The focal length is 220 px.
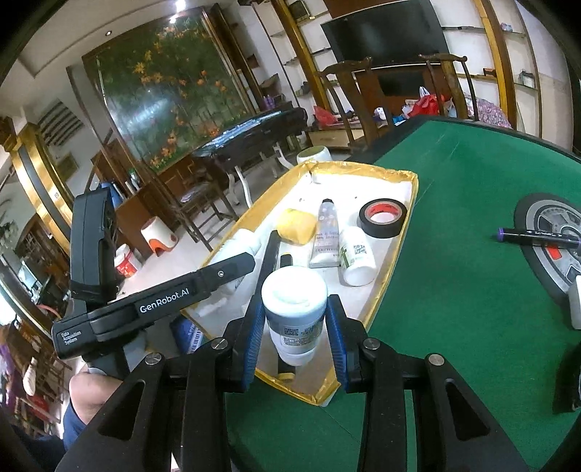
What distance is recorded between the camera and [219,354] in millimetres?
71

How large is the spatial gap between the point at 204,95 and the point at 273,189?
2.891m

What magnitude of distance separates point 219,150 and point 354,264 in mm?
1433

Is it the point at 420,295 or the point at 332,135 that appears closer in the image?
the point at 420,295

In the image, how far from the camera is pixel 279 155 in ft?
5.996

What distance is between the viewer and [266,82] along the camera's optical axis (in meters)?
2.589

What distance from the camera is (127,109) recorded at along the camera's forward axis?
1.688 metres

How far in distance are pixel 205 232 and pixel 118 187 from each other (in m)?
1.265

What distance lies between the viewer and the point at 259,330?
0.328 feet

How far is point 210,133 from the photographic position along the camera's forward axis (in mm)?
2480

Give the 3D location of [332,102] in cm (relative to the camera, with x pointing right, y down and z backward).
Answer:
(51.7, -180.0, -235.7)

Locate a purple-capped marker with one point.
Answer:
(533, 235)

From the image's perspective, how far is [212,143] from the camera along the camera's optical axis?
1.563 m

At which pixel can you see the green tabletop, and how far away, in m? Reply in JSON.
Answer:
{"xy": [453, 290], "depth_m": 0.156}

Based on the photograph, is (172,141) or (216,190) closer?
(216,190)

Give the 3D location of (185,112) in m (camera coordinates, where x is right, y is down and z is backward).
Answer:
(-1.295, -1.648, -2.173)

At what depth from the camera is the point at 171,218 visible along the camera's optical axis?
231.8 cm

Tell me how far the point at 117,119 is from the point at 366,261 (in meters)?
2.900

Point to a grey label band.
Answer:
(292, 331)

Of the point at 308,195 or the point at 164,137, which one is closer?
the point at 308,195
